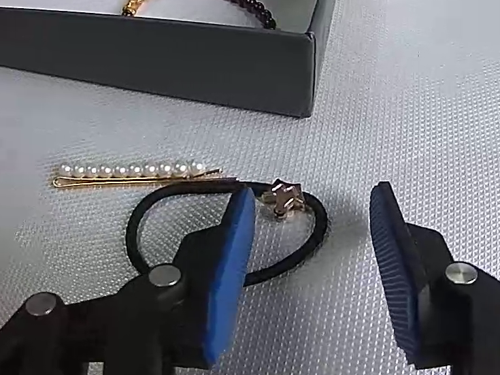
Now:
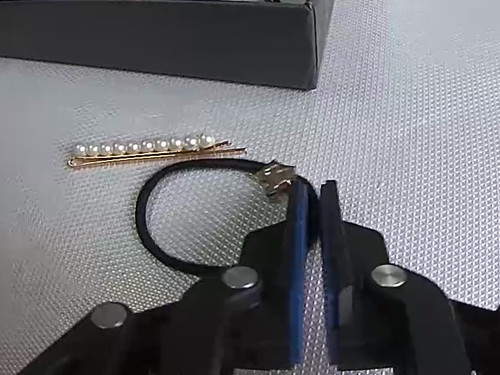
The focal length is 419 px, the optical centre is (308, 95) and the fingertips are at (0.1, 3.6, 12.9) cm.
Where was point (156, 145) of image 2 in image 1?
[144, 170]
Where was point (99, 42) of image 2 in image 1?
[88, 57]
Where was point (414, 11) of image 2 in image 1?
[411, 36]
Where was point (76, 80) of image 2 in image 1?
[62, 94]
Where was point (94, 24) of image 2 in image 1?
[83, 39]
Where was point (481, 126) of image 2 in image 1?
[475, 156]
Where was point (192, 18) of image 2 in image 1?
[186, 40]
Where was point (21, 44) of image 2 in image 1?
[6, 52]
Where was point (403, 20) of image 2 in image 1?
[400, 42]
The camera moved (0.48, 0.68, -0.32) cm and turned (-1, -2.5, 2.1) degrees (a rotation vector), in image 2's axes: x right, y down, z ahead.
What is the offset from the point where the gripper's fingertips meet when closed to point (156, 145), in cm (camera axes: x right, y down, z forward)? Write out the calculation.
Same point in image 1: (144, 170)
Lens distortion: too large to triangulate
Depth ≈ 14.1 cm
Right of the camera ≈ -5.4 cm
Down from the camera ≈ 1.8 cm
Offset = (right, down, depth) - fingertips = (-5.4, 1.8, 14.1) - (0.1, 3.6, 12.9) = (-5.5, -1.8, 1.2) cm
Would the fingertips close on that exact spot? no
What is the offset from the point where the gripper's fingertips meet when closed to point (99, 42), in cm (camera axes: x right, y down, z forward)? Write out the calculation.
Same point in image 1: (88, 57)
Lens distortion: too large to triangulate
Depth ≈ 15.4 cm
Right of the camera ≈ -8.5 cm
Down from the camera ≈ -2.1 cm
Offset = (right, down, depth) - fingertips = (-8.5, -2.1, 15.4) - (0.1, 3.6, 12.9) = (-8.6, -5.7, 2.5) cm
Would the fingertips close on that exact spot? no
